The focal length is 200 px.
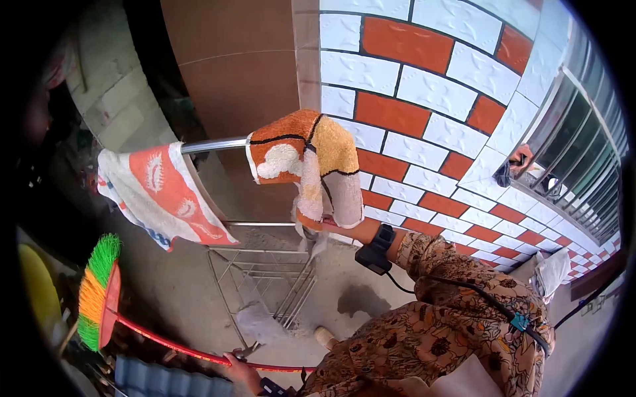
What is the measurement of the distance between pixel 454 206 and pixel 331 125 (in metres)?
0.73

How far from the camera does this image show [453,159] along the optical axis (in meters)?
0.54

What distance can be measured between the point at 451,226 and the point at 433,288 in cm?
73.4

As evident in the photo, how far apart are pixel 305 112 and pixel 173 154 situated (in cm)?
19.5

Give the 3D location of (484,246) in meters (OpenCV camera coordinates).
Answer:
(0.924, 0.260, 0.884)

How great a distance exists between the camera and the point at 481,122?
1.295 feet

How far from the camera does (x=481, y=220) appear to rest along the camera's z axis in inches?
28.32

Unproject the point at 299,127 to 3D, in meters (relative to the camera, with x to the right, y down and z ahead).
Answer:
(-0.026, -0.078, 0.201)

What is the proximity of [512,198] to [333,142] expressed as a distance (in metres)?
0.79

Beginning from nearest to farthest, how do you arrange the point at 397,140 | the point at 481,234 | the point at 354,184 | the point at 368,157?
1. the point at 354,184
2. the point at 397,140
3. the point at 368,157
4. the point at 481,234

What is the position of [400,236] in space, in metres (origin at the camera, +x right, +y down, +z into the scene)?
(0.147, 0.066, 0.368)

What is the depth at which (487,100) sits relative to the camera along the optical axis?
0.34 metres

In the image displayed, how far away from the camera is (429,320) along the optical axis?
0.18 meters

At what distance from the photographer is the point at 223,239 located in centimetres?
47.5

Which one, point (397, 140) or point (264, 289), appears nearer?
point (397, 140)

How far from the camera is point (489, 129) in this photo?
0.40m

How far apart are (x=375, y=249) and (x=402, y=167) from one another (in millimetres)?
396

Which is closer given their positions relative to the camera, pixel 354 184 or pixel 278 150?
pixel 278 150

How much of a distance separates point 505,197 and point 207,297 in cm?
178.8

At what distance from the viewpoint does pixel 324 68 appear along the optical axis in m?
0.46

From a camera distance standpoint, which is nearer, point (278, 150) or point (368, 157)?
point (278, 150)

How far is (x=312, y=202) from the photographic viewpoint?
24.2 cm

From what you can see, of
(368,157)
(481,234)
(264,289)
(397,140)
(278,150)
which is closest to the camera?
(278,150)
